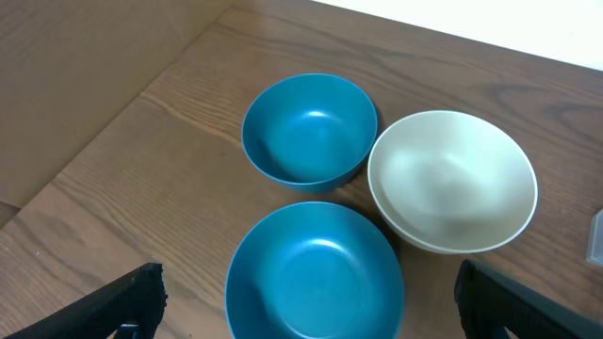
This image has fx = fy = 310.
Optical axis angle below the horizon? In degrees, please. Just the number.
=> 60
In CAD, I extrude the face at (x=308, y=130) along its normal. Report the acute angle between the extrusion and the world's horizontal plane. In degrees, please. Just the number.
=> 84
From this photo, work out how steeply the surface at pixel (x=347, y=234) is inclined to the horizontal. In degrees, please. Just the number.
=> 64
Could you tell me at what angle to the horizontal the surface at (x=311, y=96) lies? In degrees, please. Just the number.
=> 70
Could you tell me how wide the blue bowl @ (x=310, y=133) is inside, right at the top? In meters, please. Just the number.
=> 0.159
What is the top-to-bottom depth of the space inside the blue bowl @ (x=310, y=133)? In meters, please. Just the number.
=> 0.058
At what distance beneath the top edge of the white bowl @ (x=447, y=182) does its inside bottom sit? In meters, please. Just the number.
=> 0.065
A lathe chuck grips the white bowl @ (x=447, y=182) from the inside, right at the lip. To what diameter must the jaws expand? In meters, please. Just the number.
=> 0.158
